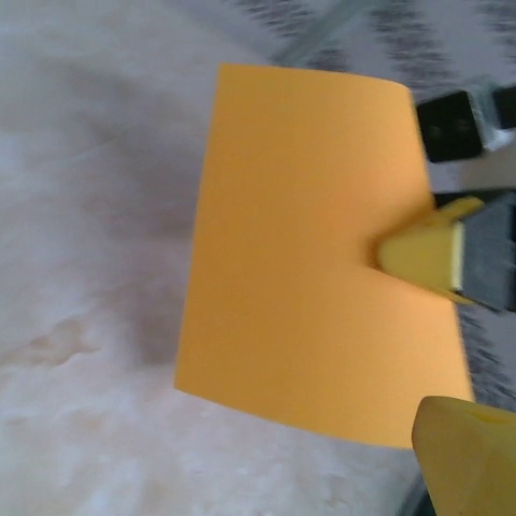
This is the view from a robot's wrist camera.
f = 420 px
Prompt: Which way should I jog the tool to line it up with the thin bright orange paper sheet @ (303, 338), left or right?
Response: Right.

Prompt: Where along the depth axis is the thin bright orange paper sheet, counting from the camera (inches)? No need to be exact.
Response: 9 inches.

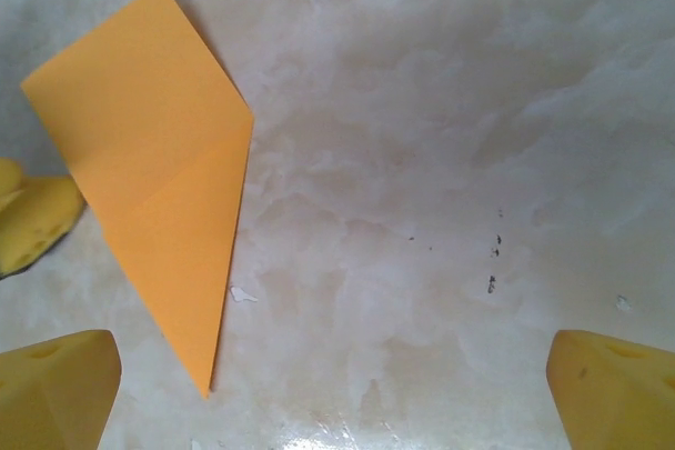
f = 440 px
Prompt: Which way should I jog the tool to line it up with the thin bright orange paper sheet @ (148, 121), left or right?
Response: Left.

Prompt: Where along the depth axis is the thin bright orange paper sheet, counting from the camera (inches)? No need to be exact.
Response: 9 inches.

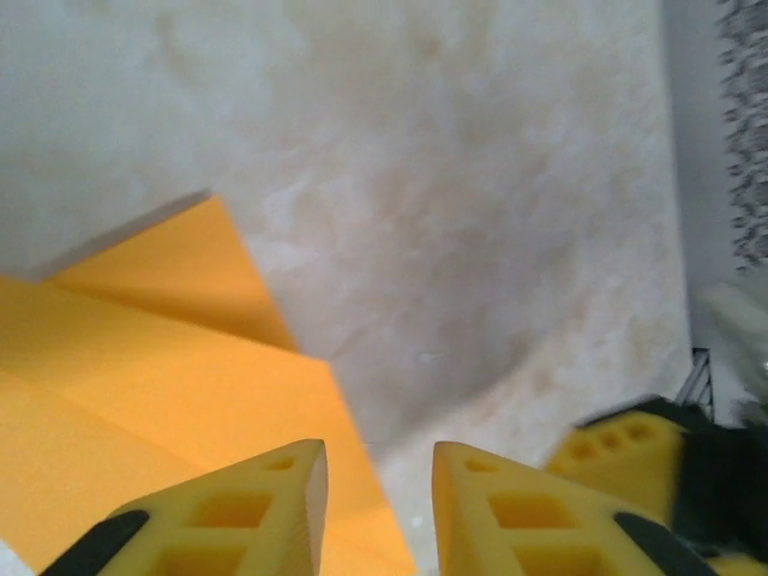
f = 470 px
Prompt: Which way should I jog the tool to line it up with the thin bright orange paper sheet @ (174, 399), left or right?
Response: Left.

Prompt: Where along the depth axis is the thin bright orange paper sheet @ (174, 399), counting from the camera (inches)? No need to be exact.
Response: 6 inches.

